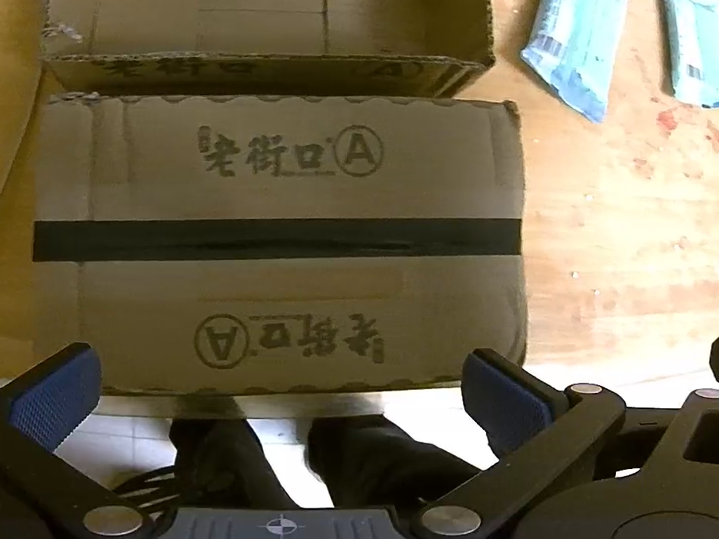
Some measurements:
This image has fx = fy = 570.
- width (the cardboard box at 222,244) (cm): 12.7
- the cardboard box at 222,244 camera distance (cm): 24.0
